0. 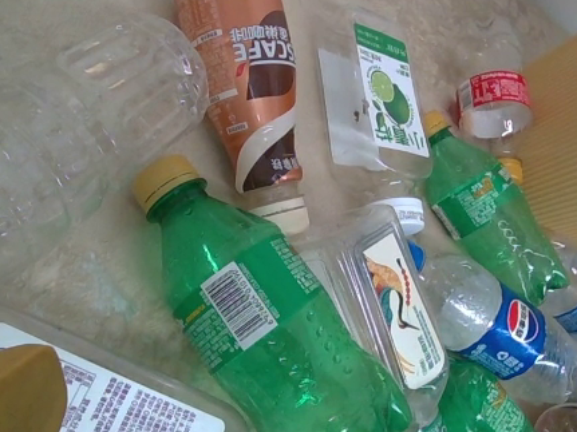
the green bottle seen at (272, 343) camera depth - 0.209 m.
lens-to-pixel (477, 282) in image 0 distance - 0.327 m.
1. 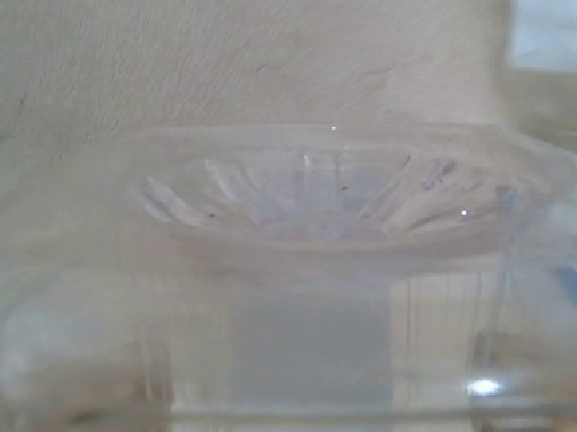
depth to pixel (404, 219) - 0.168 m.
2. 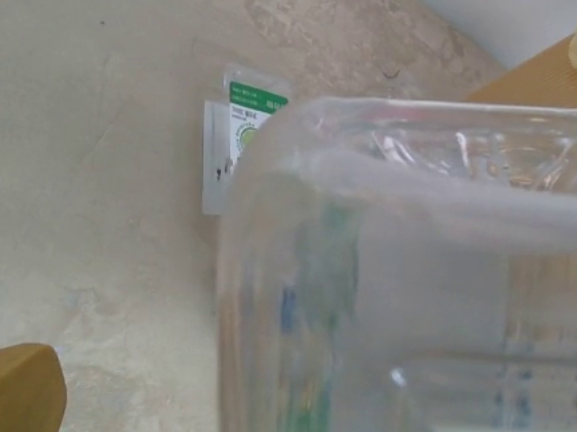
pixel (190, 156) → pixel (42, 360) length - 0.295 m.
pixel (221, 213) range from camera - 0.383 m.
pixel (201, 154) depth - 0.386 m.
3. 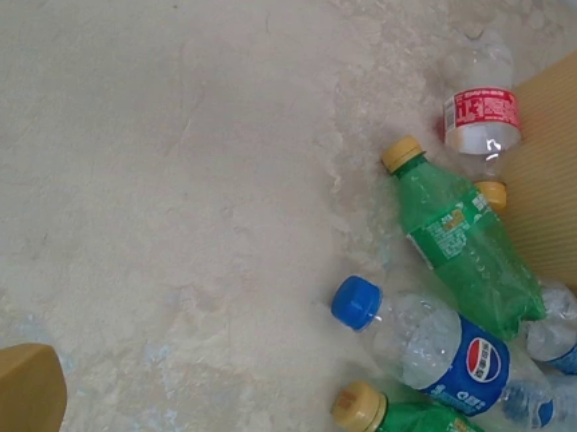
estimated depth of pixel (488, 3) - 0.549 m.
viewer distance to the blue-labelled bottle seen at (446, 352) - 0.320 m.
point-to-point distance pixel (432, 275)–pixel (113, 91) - 0.263 m.
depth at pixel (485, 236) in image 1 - 0.173 m.
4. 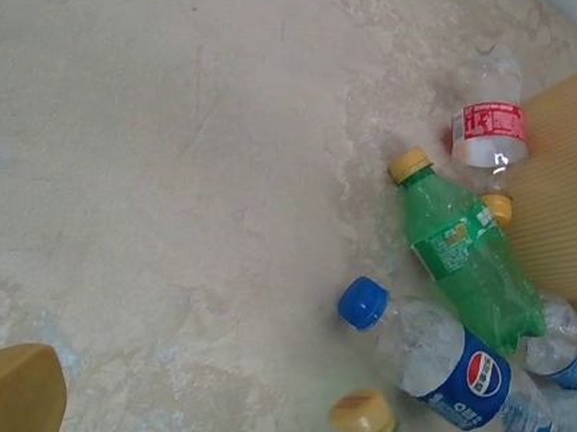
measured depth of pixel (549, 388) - 0.423 m.
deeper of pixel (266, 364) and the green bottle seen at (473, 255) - The green bottle seen at (473, 255).
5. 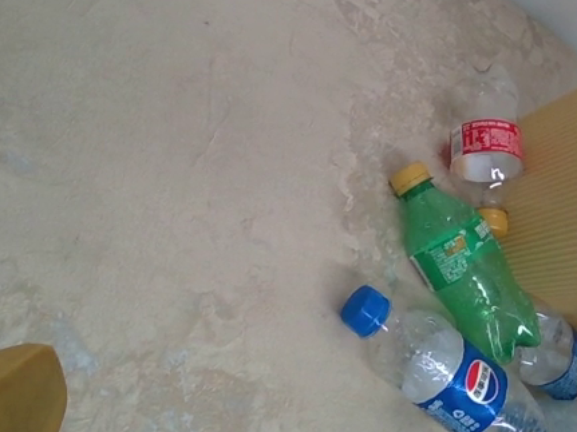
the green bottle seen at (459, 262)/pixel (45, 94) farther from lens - The green bottle seen at (459, 262).
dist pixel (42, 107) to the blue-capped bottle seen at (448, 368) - 0.286 m.
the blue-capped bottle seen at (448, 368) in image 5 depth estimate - 0.335 m.
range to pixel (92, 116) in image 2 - 0.342 m.
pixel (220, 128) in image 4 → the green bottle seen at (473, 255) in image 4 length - 0.196 m.
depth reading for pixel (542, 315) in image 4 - 0.371 m.
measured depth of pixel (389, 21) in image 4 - 0.452 m.
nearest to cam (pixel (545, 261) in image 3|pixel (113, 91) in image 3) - Pixel (113, 91) in image 3.
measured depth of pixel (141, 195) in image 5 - 0.304 m.
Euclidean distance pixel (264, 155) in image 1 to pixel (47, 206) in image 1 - 0.062 m.
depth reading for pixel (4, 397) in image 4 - 0.084 m.
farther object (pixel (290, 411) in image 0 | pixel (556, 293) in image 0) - Pixel (556, 293) in image 0.
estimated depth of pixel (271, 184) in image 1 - 0.159 m.
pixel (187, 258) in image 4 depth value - 0.306 m.
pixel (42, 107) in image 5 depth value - 0.284 m.
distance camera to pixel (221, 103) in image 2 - 0.408 m.
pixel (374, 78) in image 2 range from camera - 0.539 m.
